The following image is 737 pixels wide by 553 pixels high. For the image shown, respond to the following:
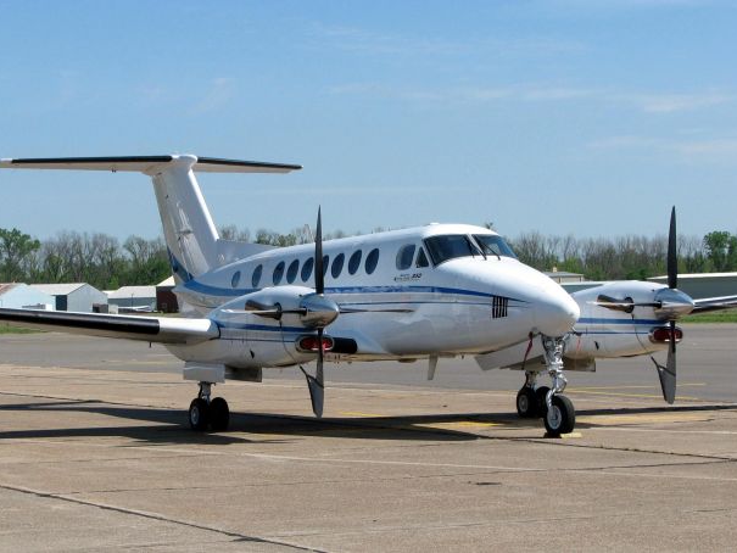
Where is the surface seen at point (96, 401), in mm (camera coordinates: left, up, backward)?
(5445, -2503, -24314)

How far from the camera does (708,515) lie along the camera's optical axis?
934 cm

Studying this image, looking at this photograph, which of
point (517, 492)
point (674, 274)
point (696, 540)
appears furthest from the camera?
point (674, 274)

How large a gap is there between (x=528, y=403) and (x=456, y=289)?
295 cm

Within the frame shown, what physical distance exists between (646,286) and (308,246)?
5.46 meters

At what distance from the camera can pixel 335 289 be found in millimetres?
18591

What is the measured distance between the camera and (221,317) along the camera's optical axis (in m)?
17.1

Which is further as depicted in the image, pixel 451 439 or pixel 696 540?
pixel 451 439

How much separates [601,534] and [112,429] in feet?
35.4

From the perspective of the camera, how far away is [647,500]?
1020 cm

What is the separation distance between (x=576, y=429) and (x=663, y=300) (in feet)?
9.89

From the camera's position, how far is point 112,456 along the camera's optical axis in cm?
1408

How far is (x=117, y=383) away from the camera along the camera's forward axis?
30.3 meters

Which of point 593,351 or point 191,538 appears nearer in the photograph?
point 191,538

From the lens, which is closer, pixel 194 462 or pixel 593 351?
pixel 194 462

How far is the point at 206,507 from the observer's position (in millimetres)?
10118

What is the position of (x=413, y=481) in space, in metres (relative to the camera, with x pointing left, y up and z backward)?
(-0.43, -1.95, -11.54)

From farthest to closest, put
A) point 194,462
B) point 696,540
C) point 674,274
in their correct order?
point 674,274, point 194,462, point 696,540

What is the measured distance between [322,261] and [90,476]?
5.99m

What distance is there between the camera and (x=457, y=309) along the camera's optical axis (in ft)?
54.8

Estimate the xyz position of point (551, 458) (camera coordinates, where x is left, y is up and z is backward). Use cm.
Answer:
(-201, -200, -1336)

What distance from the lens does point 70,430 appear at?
1785cm

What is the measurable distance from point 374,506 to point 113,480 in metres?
3.10
